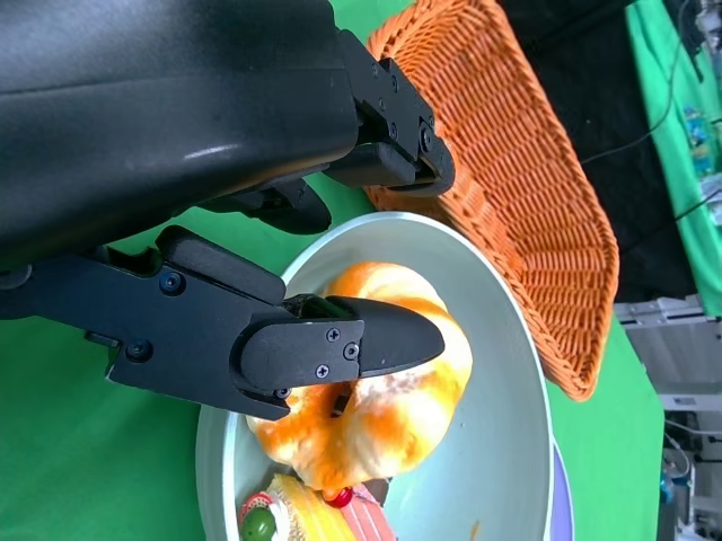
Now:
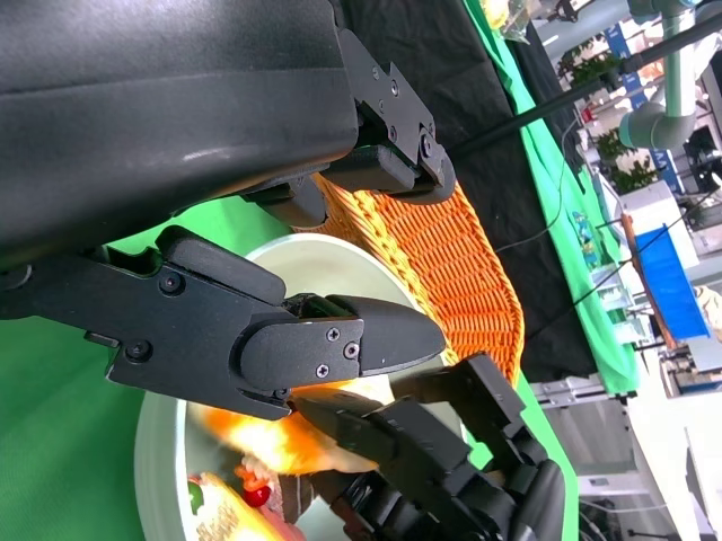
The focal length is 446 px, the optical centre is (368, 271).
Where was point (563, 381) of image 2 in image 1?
[654, 302]
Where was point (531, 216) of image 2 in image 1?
[631, 119]
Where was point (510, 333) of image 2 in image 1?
[601, 272]
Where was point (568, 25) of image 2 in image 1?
out of view
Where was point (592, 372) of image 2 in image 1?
[690, 293]
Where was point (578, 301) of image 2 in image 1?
[681, 216]
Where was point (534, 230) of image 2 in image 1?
[633, 135]
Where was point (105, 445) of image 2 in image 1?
[169, 436]
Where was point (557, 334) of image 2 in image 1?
[652, 252]
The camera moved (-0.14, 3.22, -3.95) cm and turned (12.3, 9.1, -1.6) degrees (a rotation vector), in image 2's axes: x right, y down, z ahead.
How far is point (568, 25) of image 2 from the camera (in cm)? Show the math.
Same point in image 1: out of view, so can't triangulate
Estimated depth ≈ 136.8 cm
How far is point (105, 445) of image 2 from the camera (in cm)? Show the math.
Same point in image 1: (169, 436)
Lens distortion: small
Without the rotation = (169, 436) rotated by (-12.3, -9.1, 1.6) degrees = (38, 572)
Disparity in y = 572 - 445 = 127 px
Pixels from centre = 572 - 271 = 301 px
Depth = (focal length × move down - pixels from centre × move ahead) / disparity = (446 × 3.22 - 301 × (-3.95)) / 127 = (1436.12 - (-1188.95)) / 127 = 2625.07 / 127 = 20.7 cm
